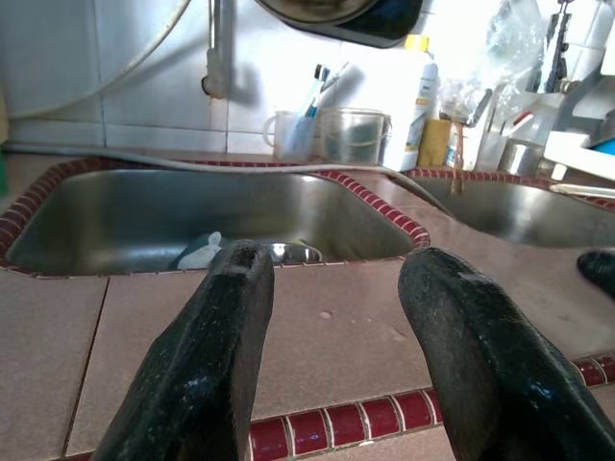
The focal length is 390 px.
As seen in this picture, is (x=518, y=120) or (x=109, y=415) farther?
(x=518, y=120)

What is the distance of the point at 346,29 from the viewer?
25.08 inches

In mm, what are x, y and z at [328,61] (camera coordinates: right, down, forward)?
(30, -290, 674)

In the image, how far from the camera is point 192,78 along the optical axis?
2.004 ft

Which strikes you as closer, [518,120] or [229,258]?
[229,258]

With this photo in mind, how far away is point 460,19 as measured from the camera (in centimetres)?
72.2

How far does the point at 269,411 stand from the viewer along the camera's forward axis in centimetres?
18.9

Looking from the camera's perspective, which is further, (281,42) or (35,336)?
(281,42)

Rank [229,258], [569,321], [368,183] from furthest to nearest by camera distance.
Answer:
1. [368,183]
2. [569,321]
3. [229,258]

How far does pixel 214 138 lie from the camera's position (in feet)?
2.166

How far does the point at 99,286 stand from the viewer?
0.267 meters

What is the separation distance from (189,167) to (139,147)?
112mm

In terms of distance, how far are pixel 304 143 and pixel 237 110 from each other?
0.125 metres

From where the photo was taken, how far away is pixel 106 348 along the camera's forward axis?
21.4 centimetres

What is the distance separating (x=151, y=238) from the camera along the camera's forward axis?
594mm

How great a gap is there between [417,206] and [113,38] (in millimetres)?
492

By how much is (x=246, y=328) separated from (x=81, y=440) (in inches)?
5.79

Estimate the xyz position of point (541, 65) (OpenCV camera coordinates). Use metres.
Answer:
(0.362, -0.256, 0.608)

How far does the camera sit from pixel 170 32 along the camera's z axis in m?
0.539

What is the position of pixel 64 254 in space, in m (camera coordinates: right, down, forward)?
(-0.293, 0.030, 0.461)

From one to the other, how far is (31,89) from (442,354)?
0.667m

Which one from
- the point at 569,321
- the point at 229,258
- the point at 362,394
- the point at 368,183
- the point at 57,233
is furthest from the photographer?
the point at 368,183
